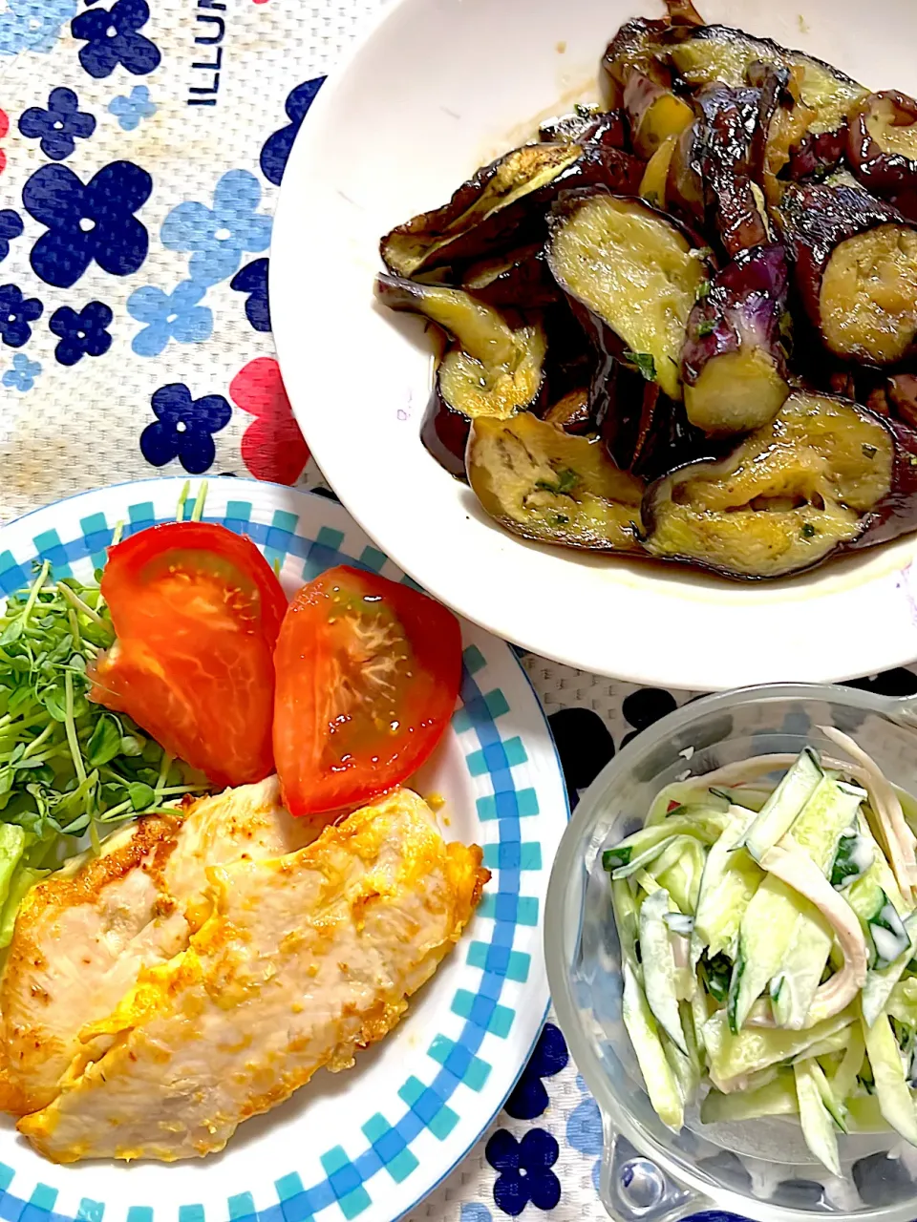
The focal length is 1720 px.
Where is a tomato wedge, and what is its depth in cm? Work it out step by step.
Position in the image: (193, 646)
Endpoints: (169, 524), (223, 784)
Apparent span = sqrt((223 - 169)^2 + (784 - 524)^2) = 266 px
Physical span: about 6.6 cm
Depth = focal length * physical span / apparent span = 1720 * 6.6 / 266 = 42.7 cm
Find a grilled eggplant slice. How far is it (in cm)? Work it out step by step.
Position in the image: (502, 204)
Endpoints: (385, 261), (625, 153)
Apparent span = sqrt((625 - 385)^2 + (261 - 153)^2) = 263 px
Physical span: about 6.3 cm
Depth = focal length * physical span / apparent span = 1720 * 6.3 / 263 = 41.2 cm
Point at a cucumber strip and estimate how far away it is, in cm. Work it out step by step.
Position in the image: (791, 911)
Endpoints: (737, 1028), (838, 781)
Apparent span = sqrt((838 - 737)^2 + (1028 - 781)^2) = 267 px
Physical span: about 5.8 cm
Depth = focal length * physical span / apparent span = 1720 * 5.8 / 267 = 37.4 cm
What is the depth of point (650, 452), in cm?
39.9
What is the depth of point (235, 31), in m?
0.472
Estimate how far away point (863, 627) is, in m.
0.400
